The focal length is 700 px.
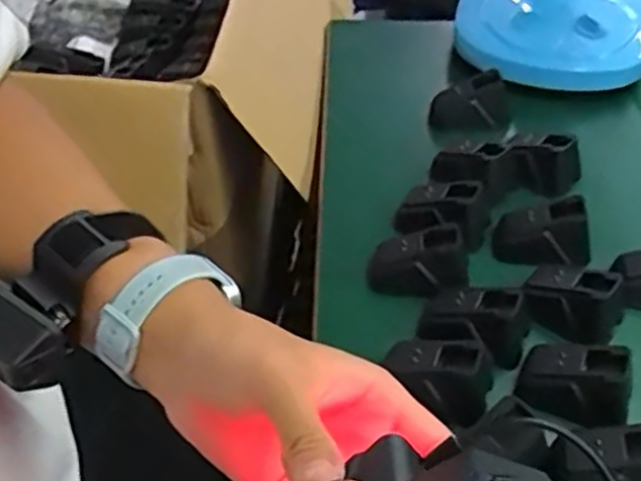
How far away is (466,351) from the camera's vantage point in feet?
1.35

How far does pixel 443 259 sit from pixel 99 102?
0.910 feet

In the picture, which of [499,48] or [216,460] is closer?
[216,460]

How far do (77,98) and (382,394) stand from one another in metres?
0.35

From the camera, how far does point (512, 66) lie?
66.2 cm

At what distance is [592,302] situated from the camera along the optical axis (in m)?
0.43

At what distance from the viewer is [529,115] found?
65.6cm

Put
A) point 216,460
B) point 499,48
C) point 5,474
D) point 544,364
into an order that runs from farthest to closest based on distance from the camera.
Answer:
1. point 499,48
2. point 544,364
3. point 5,474
4. point 216,460

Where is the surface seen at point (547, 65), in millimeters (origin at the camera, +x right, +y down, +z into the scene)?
(213, -163, 653)

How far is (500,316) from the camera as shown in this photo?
0.42m

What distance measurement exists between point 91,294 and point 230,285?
6.6 centimetres

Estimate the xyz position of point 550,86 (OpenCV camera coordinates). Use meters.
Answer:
(0.219, -0.145, 0.661)

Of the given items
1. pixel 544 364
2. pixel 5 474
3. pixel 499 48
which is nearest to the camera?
pixel 5 474

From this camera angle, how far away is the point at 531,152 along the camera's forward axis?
559 mm

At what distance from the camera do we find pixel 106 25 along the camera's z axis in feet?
2.67

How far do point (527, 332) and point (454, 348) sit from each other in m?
0.07

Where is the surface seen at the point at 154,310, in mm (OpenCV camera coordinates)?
(-78, 34, 340)

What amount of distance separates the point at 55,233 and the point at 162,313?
7.1 centimetres

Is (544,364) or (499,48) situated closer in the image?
(544,364)

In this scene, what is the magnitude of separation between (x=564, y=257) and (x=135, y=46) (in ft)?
1.56

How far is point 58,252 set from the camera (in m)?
0.35

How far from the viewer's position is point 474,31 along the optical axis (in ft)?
2.27
